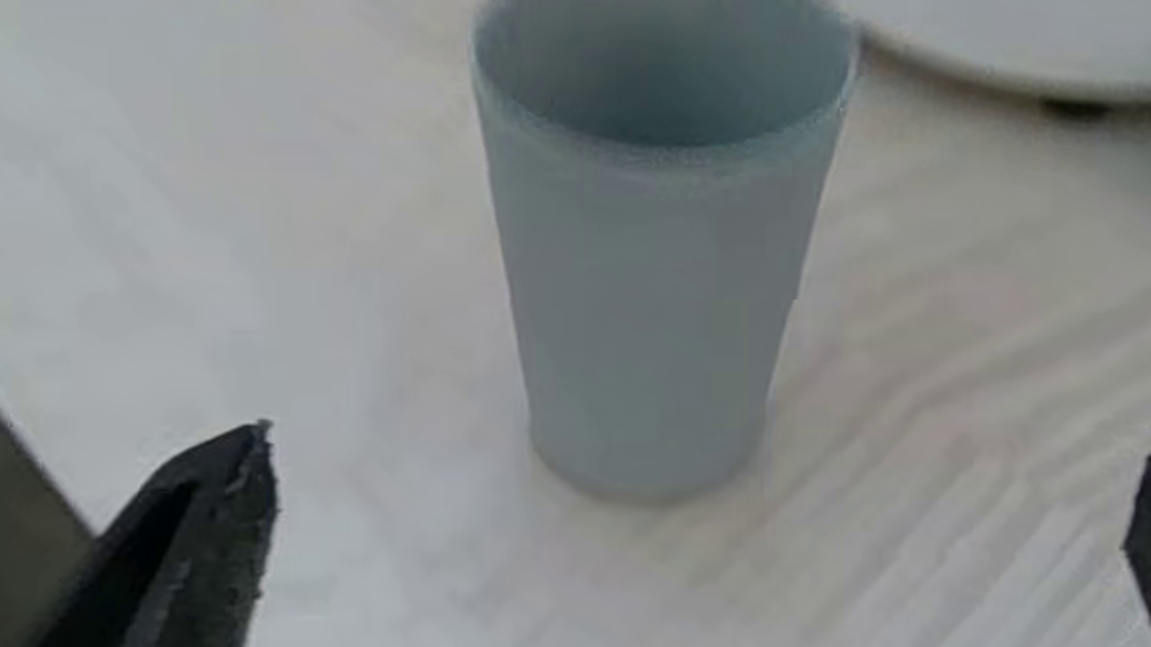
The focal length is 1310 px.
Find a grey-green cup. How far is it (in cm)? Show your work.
Location: (659, 60)
Endpoints: (490, 175), (805, 256)
Span in pixels = sqrt((805 - 490)^2 + (256 - 175)^2) = 325 px
Actual span ≈ 7.2 cm
Distance = focal length * actual span / span in pixels = 1310 * 7.2 / 325 = 29.0 cm
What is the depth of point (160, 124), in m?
0.47
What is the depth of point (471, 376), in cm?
38.8
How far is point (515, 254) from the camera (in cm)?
30.5
